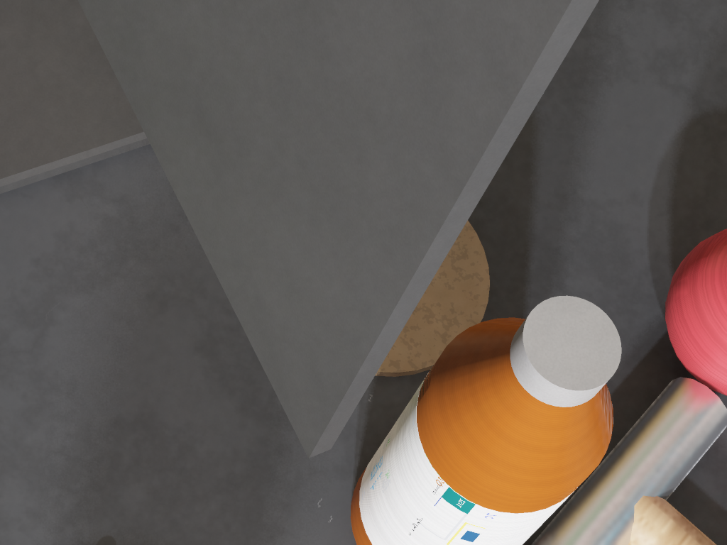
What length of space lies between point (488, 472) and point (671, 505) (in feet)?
0.469

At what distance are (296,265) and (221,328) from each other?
170mm

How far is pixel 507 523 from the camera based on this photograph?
613 mm

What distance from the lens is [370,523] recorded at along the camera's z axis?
0.672m

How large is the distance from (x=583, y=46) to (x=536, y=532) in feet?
0.712

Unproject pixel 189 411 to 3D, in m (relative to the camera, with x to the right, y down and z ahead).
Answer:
(-0.063, 0.050, 0.700)

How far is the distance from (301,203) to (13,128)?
0.224m

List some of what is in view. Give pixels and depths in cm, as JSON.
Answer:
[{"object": "bottle", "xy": [495, 432], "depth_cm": 57.9}]

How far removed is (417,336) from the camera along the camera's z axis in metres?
0.729

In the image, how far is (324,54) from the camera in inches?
19.05

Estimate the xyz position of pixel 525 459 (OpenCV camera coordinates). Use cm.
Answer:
(4.9, 5.6, 58.1)

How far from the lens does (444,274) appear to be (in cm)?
74.3

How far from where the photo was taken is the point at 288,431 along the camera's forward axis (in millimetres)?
705

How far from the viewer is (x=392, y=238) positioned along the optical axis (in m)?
0.485

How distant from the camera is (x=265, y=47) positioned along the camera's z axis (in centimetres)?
51.8

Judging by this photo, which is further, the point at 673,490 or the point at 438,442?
the point at 673,490

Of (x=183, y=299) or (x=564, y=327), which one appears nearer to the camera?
(x=564, y=327)

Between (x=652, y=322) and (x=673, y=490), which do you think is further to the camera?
(x=652, y=322)
